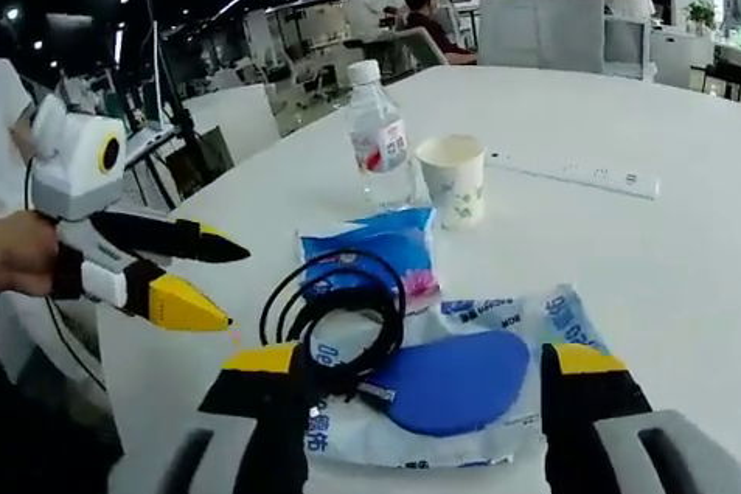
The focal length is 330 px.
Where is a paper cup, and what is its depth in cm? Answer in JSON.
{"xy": [457, 193], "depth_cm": 33.1}
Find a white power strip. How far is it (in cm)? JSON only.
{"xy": [626, 182], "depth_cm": 37.9}
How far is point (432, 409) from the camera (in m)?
0.19
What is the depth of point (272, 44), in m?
4.66
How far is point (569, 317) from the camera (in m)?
0.22
